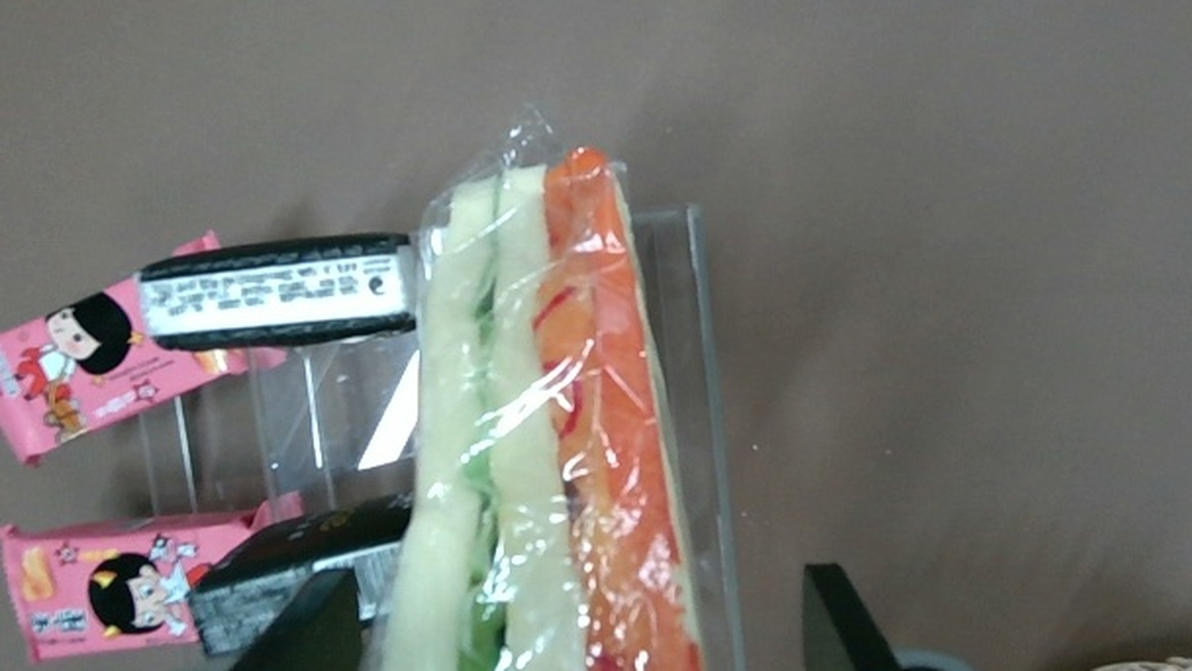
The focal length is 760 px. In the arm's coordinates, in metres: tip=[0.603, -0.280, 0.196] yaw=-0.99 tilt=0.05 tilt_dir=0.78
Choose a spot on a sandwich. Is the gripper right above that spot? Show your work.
Sandwich: at (569, 491)
Where the gripper would land: (588, 572)
Gap right in the image ≈ -0.002 m
Gap up in the image ≈ 0.022 m
Image right, in the arm's axes = (cos(yaw), sin(yaw)) = (cos(-0.99), sin(-0.99)) = (0.549, -0.836)
Image up, in the arm's axes = (-sin(yaw), cos(yaw)) = (0.836, 0.549)
Move = gap right · image right + gap up · image up = -0.002 · (0.549, -0.836) + 0.022 · (0.836, 0.549) = (0.017, 0.014) m
Goal = tip + move = (0.603, -0.280) + (0.017, 0.014) = (0.620, -0.266) m
Distance to move = √(0.017² + 0.014²) = 0.022 m
Lined up (within 0.02 m)? 0.022 ≥ 0.02, so no
